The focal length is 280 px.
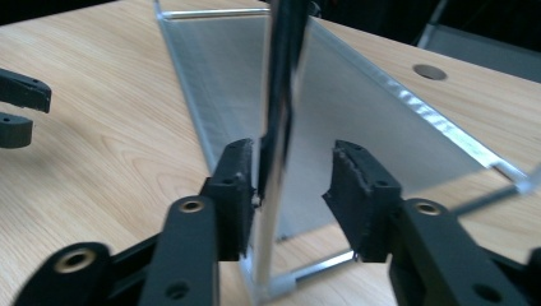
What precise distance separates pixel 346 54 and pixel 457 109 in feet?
0.573

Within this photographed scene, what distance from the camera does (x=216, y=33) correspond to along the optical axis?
1.467 feet

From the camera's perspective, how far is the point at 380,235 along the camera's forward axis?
77mm

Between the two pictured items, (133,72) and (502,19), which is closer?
(133,72)

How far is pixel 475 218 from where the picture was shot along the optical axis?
0.731ft

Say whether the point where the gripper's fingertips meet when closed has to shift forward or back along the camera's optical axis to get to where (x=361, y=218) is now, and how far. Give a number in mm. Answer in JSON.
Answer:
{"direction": "back", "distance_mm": 34}

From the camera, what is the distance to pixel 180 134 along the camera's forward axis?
10.46 inches

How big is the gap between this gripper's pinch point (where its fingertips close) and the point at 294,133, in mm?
173

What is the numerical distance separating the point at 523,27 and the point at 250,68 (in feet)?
5.627

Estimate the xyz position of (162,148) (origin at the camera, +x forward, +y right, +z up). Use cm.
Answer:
(25.1, -9.7, 0.4)

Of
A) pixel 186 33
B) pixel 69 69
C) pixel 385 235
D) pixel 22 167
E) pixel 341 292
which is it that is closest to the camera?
pixel 385 235

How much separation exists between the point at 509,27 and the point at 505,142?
1592mm

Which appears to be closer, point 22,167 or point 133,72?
point 22,167

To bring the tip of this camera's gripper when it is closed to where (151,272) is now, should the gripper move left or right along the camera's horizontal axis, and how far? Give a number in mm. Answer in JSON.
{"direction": "left", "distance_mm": 31}

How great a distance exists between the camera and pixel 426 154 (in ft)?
0.900

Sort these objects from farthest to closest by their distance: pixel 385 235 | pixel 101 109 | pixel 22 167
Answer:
pixel 101 109, pixel 22 167, pixel 385 235

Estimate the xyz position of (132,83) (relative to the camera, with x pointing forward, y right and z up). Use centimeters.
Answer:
(32.2, -16.1, 8.1)

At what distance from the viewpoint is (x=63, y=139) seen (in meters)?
0.248

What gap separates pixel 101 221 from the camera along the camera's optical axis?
0.636 feet

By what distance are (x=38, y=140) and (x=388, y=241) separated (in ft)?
0.964

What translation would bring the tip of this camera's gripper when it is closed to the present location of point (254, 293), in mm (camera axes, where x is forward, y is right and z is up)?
(55, -18, -79)

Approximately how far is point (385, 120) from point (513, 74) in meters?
1.445

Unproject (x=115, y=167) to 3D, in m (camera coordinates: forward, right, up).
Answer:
(0.230, -0.129, -0.012)

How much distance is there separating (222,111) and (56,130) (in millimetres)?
155

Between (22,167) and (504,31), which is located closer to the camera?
(22,167)

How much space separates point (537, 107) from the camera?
1.185ft

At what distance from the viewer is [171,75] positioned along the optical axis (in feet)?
1.122
